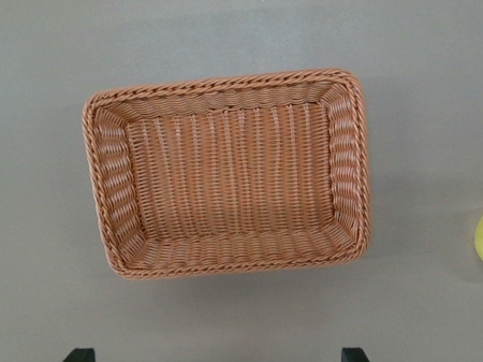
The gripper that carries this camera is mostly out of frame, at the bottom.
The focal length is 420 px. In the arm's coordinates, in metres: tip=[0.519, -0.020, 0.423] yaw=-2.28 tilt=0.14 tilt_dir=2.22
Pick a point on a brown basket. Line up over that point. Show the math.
Brown basket: at (222, 174)
Spot straight below the gripper: (247, 176)
Offset right in the image ~ -0.034 m
Offset up in the image ~ 0.004 m
Image right, in the arm's axes = (cos(yaw), sin(yaw)) = (cos(-2.28), sin(-2.28)) = (-0.651, -0.759)
Image up, in the arm's axes = (-sin(yaw), cos(yaw)) = (0.759, -0.651)
Move = offset right * image right + offset up * image up = -0.034 * (-0.651, -0.759) + 0.004 * (0.759, -0.651) = (0.025, 0.023) m
Target = tip + move = (0.519, -0.020) + (0.025, 0.023) = (0.544, 0.003) m
Length of the move = sqrt(0.025**2 + 0.023**2) = 0.034 m
Lined up before moving (within 0.02 m)? 0.034 >= 0.02, so no
